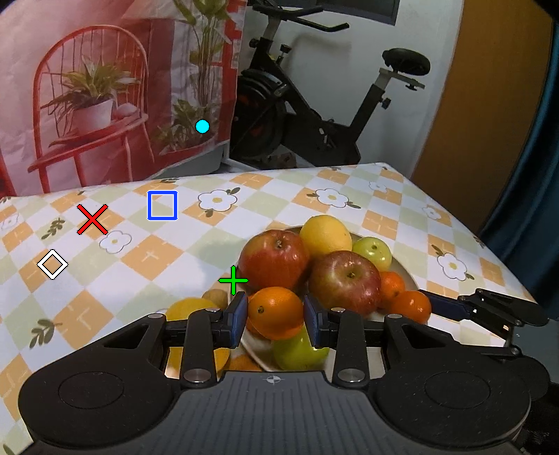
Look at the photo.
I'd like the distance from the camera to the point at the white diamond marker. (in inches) roughly 9.0 in
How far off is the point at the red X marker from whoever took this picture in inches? roughly 11.7 in
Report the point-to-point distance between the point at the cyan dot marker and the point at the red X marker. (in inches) roughly 34.2 in
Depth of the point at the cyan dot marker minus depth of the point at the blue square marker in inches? roughly 27.4 in
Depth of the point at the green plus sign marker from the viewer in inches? roughly 9.1 in
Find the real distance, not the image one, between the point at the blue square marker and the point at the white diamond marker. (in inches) roughly 6.9 in
